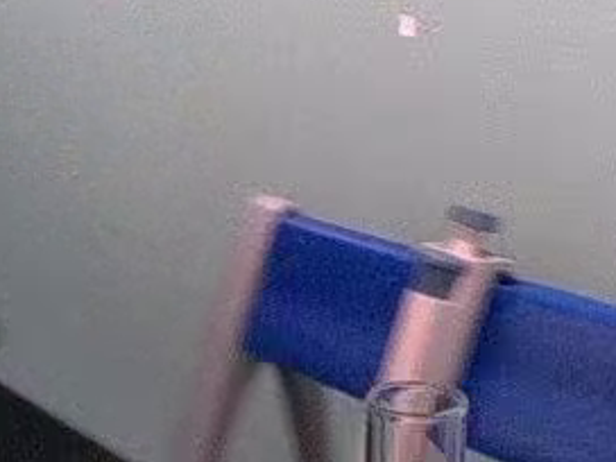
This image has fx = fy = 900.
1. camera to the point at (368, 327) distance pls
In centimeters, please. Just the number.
38.3
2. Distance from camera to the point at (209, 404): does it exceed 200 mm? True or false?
True
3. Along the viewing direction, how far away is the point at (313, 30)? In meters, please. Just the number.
0.547
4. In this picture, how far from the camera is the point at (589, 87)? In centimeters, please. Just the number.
42.5
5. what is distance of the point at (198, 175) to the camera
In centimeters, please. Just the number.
64.1
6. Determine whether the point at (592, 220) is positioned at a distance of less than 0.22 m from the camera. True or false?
False
